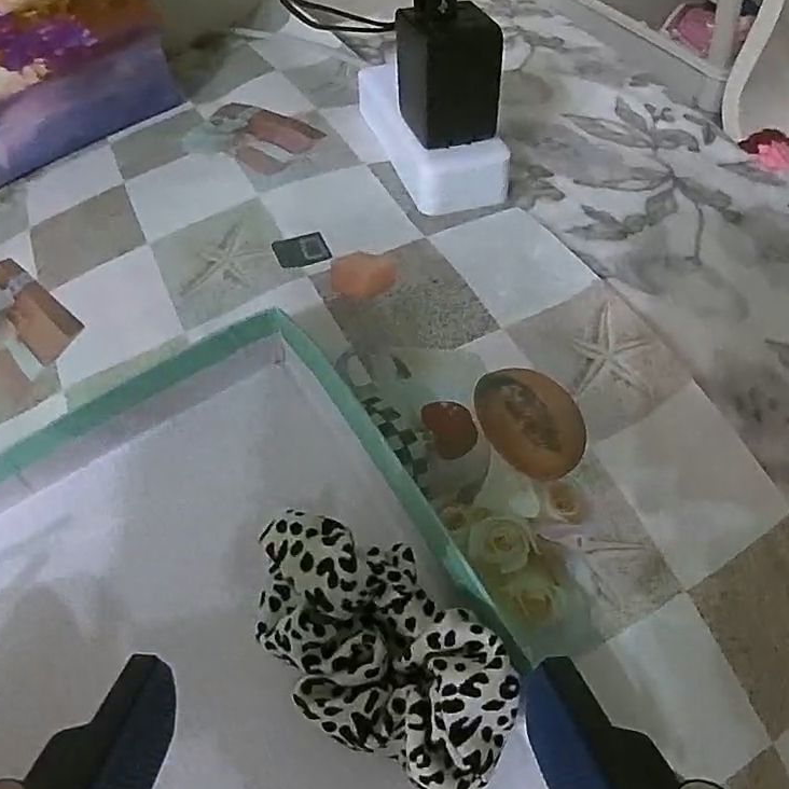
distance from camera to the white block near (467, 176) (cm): 29.2
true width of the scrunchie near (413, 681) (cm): 5.1
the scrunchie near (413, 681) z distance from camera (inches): 7.3
